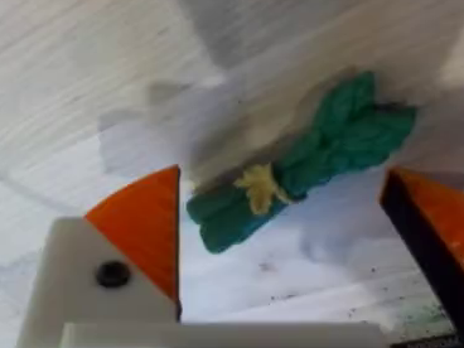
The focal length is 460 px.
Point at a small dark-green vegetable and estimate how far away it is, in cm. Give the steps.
Location: (298, 159)
Edge pixels: (203, 243), (385, 103)
Apparent size = sqrt((385 - 203)**2 + (243 - 103)**2) = 230 px
True size ~ 9.3 cm
Depth = focal length * true size / apparent size = 460 * 9.3 / 230 = 18.6 cm
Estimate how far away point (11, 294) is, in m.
0.294
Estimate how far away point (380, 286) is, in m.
0.238
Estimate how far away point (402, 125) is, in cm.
15.9
